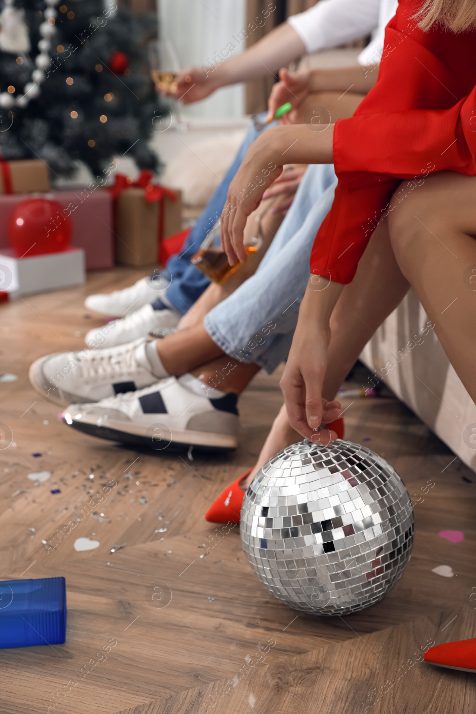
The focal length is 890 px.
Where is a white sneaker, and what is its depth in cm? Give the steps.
Location: (161, 418)
Edge pixels: (63, 415), (237, 419)
Span in pixels = sqrt((237 - 63)^2 + (419 - 415)^2) = 174 px
Actual span: about 28.0 cm
Depth = focal length * actual span / span in pixels = 890 * 28.0 / 174 = 143.2 cm
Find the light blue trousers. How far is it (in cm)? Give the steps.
Location: (275, 280)
Edge pixels: (238, 359), (330, 163)
Span in pixels = sqrt((330 - 238)^2 + (359 - 163)^2) = 217 px
Actual span: about 33.3 cm
Depth = focal length * actual span / span in pixels = 890 * 33.3 / 217 = 136.6 cm
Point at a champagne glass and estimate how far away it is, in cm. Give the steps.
Location: (165, 70)
Edge pixels: (158, 40), (179, 128)
Span in pixels = sqrt((179 - 158)^2 + (128 - 40)^2) = 90 px
Actual span: about 20.0 cm
Depth = focal length * actual span / span in pixels = 890 * 20.0 / 90 = 197.8 cm
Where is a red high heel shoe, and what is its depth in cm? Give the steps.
Location: (236, 494)
Edge pixels: (206, 520), (343, 420)
Span in pixels = sqrt((343 - 206)^2 + (520 - 420)^2) = 170 px
Actual span: about 23.9 cm
Depth = focal length * actual span / span in pixels = 890 * 23.9 / 170 = 125.1 cm
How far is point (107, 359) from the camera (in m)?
1.540
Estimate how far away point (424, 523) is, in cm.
129.0
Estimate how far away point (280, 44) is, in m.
1.796
